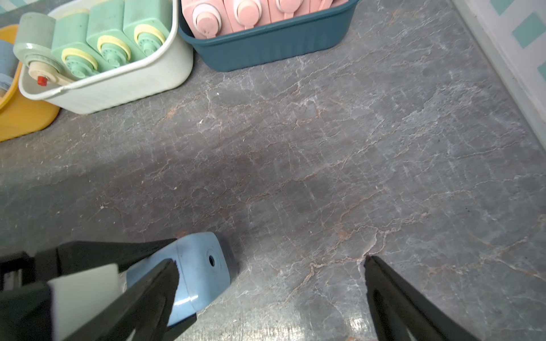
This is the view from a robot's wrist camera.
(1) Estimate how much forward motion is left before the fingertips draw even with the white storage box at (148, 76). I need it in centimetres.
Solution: 22.5 cm.
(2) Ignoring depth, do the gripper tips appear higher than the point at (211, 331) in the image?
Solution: Yes.
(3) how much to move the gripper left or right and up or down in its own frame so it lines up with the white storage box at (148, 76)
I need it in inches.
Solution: 6.7 in to the left, then 2.8 in up.
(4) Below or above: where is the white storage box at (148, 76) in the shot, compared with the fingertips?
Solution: Above.
